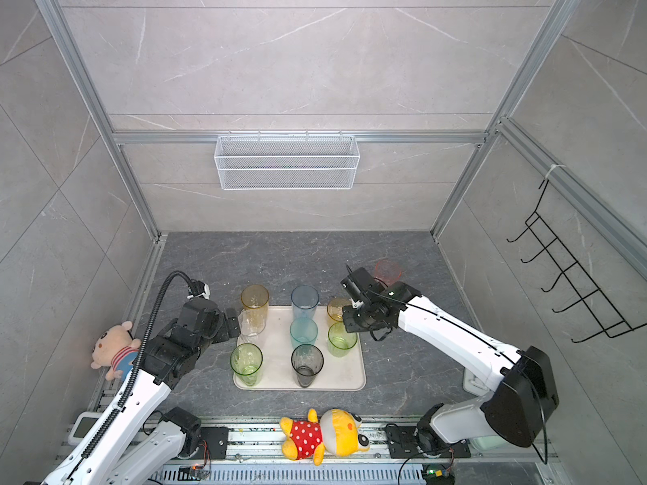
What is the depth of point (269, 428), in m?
0.782
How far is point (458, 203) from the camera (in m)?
1.129
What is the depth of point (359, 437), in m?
0.704
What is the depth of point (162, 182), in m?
1.087
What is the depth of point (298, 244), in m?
1.195
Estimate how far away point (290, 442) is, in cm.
69.5
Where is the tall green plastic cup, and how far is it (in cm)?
(246, 364), 85.1 cm
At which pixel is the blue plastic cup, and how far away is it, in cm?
(305, 297), 90.3 cm
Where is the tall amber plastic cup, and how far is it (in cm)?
(254, 308), 86.0 cm
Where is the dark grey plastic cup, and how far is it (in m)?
(307, 361), 0.719 m
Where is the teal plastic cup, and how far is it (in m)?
(303, 330), 0.917 m
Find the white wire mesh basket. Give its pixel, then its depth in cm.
(254, 167), 90.0 cm
